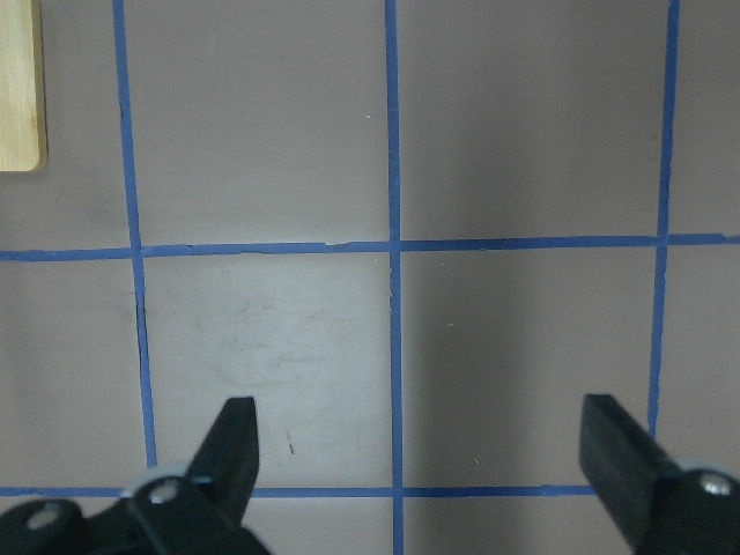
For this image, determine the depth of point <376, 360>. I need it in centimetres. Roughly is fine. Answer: 51
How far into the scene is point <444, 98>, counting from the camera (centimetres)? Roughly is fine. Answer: 48
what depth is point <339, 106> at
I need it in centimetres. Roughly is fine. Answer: 48
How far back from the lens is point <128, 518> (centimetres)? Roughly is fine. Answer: 9
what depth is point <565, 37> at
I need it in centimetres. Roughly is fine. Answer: 47
